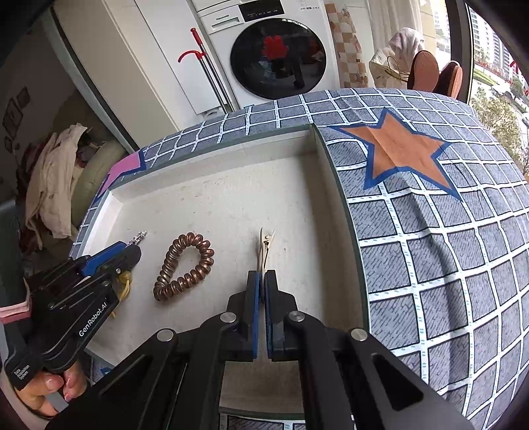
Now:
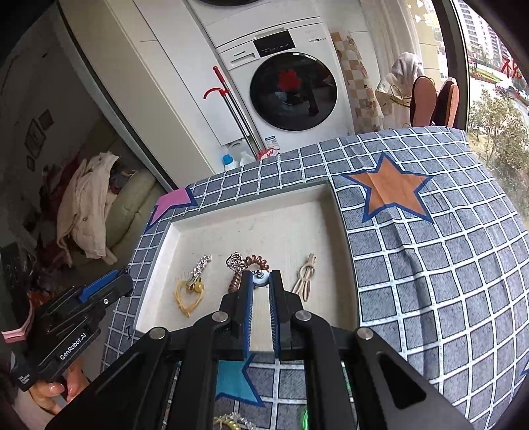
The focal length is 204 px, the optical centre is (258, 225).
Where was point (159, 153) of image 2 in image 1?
[128, 122]
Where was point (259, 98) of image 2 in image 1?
[240, 65]
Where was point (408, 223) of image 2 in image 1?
[431, 197]
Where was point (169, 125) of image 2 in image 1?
[139, 90]
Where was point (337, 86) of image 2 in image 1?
[327, 58]
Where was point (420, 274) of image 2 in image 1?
[455, 276]
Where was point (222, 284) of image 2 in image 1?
[152, 274]
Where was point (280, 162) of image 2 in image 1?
[250, 114]
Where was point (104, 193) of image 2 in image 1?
[71, 167]
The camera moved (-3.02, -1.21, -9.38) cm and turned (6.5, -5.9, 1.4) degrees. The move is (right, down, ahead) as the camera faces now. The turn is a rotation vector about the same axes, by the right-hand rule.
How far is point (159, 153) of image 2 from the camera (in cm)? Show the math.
Same point in image 1: (128, 122)
Lens distortion: too large to triangulate
Estimated depth ≈ 95.8 cm
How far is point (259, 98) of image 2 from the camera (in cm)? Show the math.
Same point in image 1: (240, 65)
Lens distortion: too large to triangulate
Estimated depth ≈ 98.4 cm
